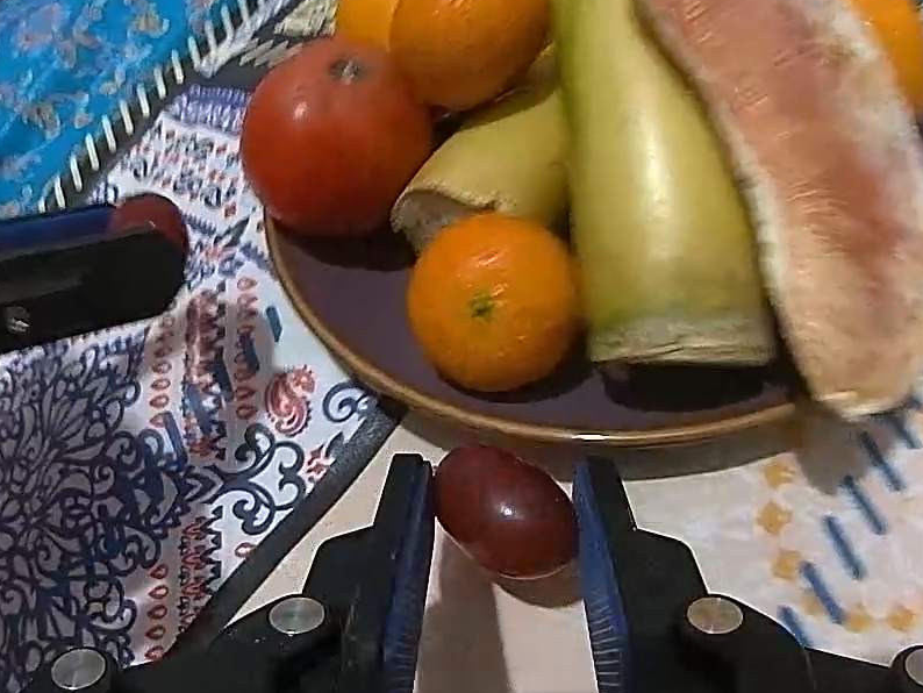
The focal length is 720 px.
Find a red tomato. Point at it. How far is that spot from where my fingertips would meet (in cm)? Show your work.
Where the fingertips would meet: at (500, 504), depth ≈ 12.9 cm
Red tomato: at (338, 136), depth ≈ 15.2 cm
Ahead = object depth − fingertip depth = 15.2 − 12.9 = 2.3 cm
Right of the fingertips ≈ -3.5 cm
Down from the fingertips ≈ -7.4 cm
Straight-line distance = √(ahead² + right² + down²) = √(2.3² + (-3.5)² + (-7.4)²) = 8.5 cm
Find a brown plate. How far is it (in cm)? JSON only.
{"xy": [344, 288], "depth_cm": 16.7}
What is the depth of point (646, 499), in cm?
13.6
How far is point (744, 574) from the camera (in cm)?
12.5
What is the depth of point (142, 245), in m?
0.12
